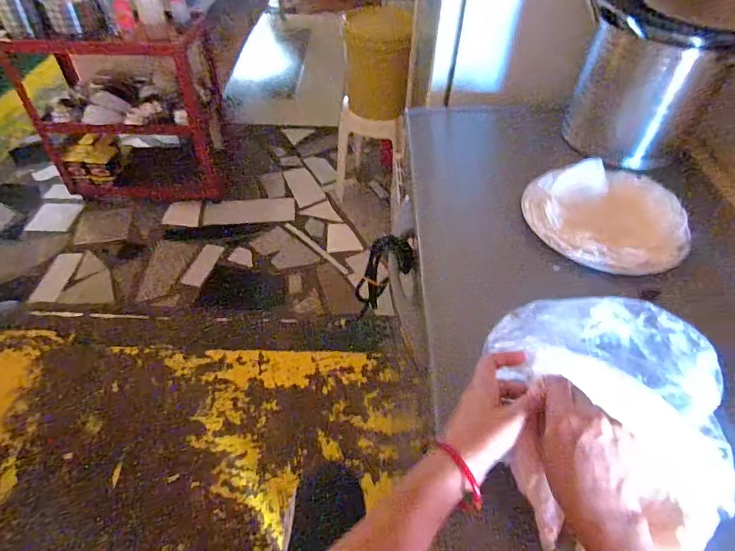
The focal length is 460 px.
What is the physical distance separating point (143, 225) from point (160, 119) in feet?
1.491

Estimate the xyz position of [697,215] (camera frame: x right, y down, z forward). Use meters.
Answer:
(0.594, -0.109, 0.828)

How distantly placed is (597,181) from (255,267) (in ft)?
4.417

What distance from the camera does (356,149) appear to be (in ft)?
6.924

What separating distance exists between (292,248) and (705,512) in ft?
5.264

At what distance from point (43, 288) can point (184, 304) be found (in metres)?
0.572

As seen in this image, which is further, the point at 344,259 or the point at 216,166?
the point at 216,166

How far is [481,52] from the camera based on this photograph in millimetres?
1008

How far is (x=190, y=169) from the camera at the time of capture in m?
2.053

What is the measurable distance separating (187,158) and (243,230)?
16.68 inches

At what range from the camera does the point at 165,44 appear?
168.9 cm

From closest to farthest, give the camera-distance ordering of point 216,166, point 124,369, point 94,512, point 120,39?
point 94,512, point 124,369, point 120,39, point 216,166

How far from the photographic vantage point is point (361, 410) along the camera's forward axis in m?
1.392

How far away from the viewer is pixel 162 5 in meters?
1.631

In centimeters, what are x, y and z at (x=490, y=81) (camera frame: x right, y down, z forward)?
(28.0, -44.3, 104.4)

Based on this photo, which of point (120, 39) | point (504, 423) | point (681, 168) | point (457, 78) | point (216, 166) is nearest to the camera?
point (504, 423)

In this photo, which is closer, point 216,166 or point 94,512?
point 94,512

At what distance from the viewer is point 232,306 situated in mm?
1690

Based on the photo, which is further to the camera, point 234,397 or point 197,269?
point 197,269

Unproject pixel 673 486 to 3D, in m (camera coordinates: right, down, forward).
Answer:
(0.288, 0.199, 0.432)

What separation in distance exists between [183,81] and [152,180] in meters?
0.512

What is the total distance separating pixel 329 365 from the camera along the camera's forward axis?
147.9cm

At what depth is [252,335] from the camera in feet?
5.252
